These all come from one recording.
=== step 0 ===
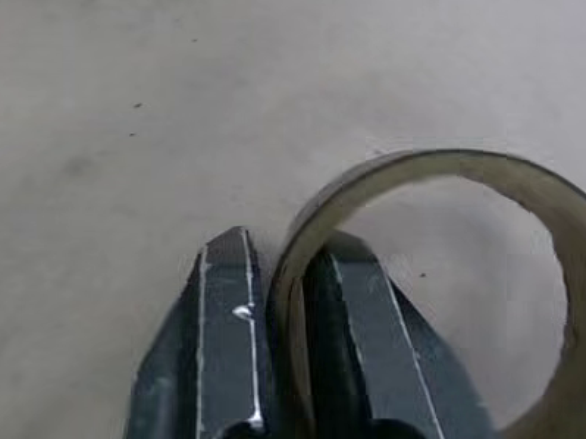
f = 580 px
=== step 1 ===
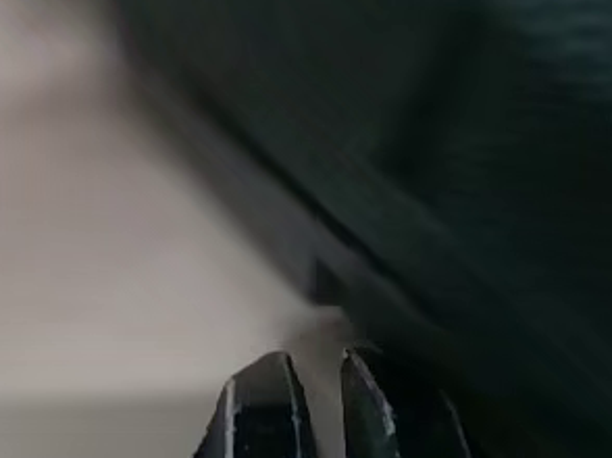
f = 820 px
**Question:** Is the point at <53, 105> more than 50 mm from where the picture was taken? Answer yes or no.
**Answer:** yes

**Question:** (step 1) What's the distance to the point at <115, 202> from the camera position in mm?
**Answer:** 104 mm

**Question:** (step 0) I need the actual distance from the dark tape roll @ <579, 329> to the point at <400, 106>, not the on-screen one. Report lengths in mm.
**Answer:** 51 mm

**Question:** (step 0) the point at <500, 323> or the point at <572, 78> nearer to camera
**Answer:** the point at <500, 323>

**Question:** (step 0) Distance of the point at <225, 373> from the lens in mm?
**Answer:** 64 mm

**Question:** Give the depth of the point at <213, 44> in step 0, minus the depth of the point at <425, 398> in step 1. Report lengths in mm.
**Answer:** 35 mm

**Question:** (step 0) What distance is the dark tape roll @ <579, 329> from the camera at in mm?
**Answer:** 97 mm

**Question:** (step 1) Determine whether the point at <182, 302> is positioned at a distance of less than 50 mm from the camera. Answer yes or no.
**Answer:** no

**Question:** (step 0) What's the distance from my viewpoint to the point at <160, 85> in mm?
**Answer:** 108 mm

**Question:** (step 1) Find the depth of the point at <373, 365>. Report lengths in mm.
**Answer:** 87 mm

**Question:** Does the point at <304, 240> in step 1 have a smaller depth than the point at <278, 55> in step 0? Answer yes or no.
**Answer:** yes

